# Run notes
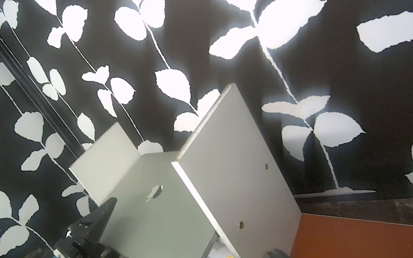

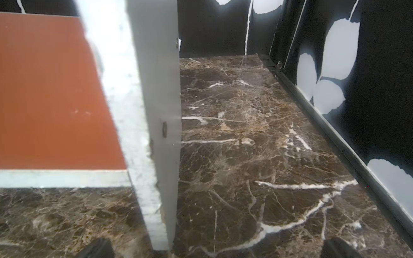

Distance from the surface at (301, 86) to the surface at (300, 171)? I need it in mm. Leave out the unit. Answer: 257
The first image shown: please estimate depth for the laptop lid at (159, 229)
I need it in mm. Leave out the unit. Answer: 348
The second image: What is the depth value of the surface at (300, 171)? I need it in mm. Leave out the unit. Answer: 243
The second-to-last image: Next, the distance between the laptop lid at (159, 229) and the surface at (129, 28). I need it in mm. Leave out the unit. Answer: 400
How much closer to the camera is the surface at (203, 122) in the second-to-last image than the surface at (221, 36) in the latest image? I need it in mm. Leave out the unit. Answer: 141
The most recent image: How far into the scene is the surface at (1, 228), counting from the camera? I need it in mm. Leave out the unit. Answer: 186
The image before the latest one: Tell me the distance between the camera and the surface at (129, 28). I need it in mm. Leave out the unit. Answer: 527
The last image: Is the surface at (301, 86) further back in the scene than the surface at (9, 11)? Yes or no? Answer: yes
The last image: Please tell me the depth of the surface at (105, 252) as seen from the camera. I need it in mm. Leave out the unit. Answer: 91
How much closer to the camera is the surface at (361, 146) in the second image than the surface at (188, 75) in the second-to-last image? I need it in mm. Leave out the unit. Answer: 233
